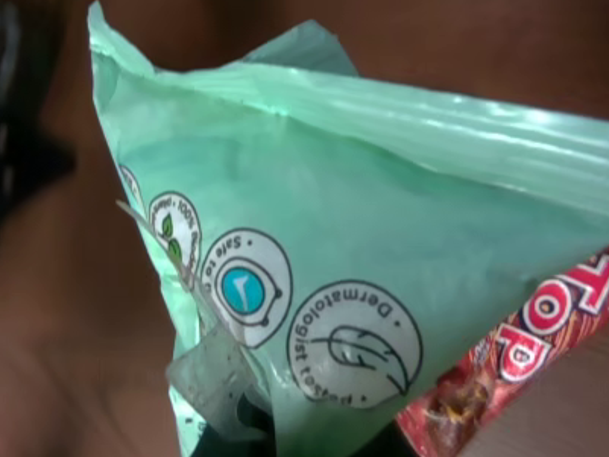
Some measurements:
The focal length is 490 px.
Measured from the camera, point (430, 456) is 328 millimeters away.
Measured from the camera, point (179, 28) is 440 millimeters away.
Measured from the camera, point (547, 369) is 301 millimeters away.
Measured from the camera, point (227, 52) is 416 millimeters away.
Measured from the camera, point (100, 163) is 473 millimeters away.
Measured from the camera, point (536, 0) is 314 millimeters away.
